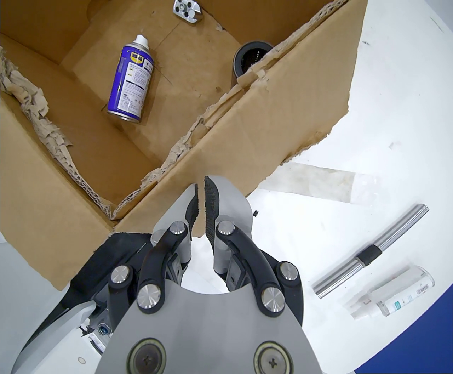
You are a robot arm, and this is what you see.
(1) The spray can length, in cm? Roughly is fine.
Solution: Around 12 cm.
(2) How far is the black cylinder @ (248, 58) located from the spray can @ (131, 81), in cm? Roughly is fine.
Solution: Around 16 cm.
(3) The spray can and the black cylinder: which one is nearer to the camera?
Solution: The black cylinder.
